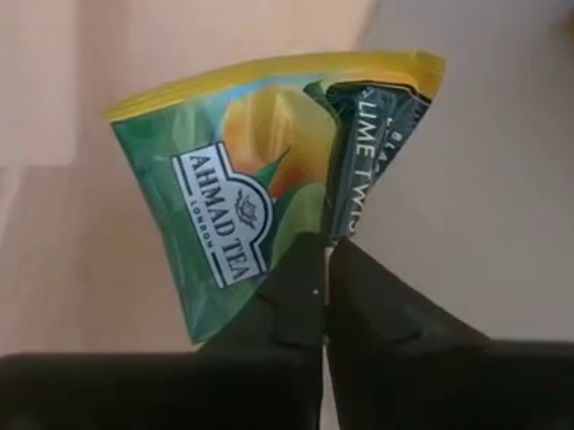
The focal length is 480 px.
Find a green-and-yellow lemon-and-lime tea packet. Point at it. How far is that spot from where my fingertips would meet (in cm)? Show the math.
Where the fingertips would meet: pixel (321, 254), depth ≈ 10.9 cm
Green-and-yellow lemon-and-lime tea packet: pixel (260, 141), depth ≈ 10.9 cm
Forward = object depth − fingertip depth = 10.9 − 10.9 = 0.0 cm
Right of the fingertips ≈ -1.4 cm
Down from the fingertips ≈ -2.6 cm
Straight-line distance = √(forward² + right² + down²) = √(0.0² + (-1.4)² + (-2.6)²) = 3.0 cm
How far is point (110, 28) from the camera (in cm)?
12.8
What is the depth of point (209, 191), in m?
0.109
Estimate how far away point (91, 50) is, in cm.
12.7
